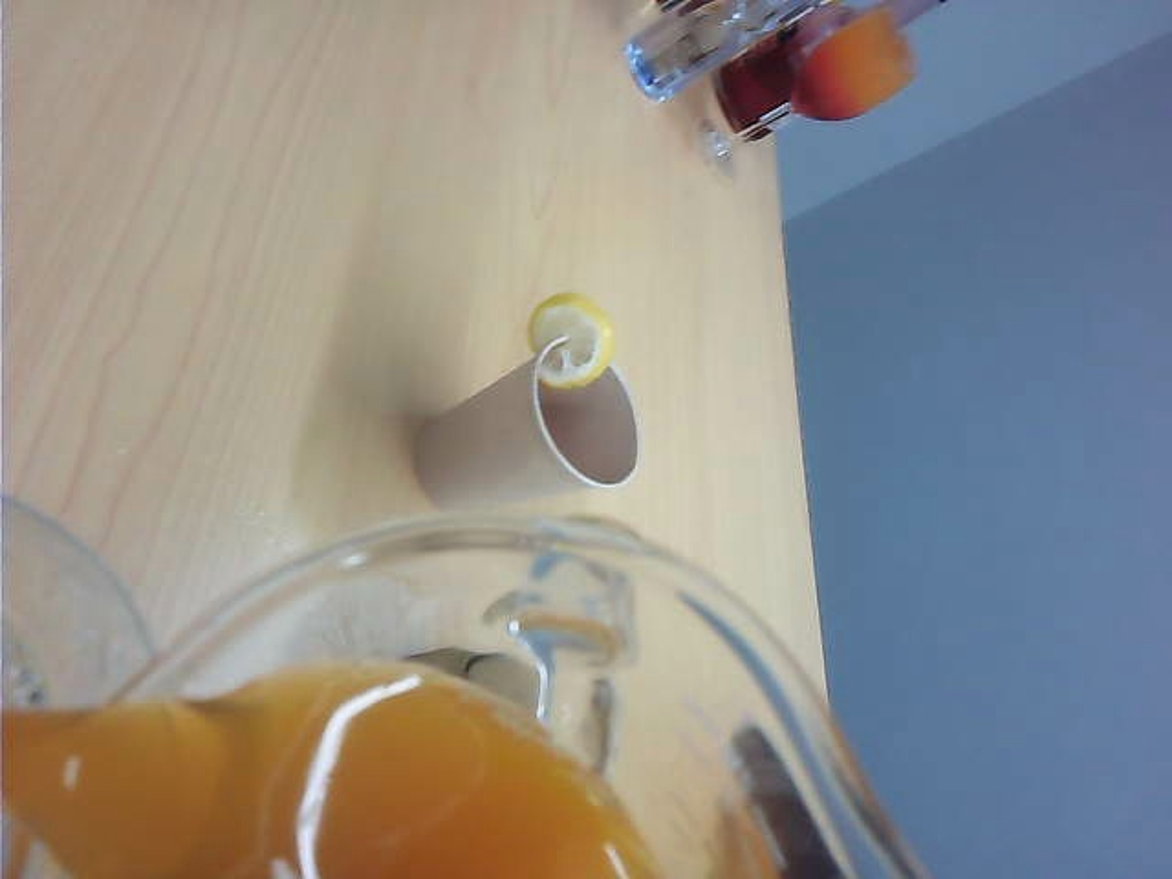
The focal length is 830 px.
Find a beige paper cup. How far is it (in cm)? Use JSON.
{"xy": [522, 440], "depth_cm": 35.8}
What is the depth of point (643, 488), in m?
0.571
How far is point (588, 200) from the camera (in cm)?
62.9
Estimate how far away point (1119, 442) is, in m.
1.641
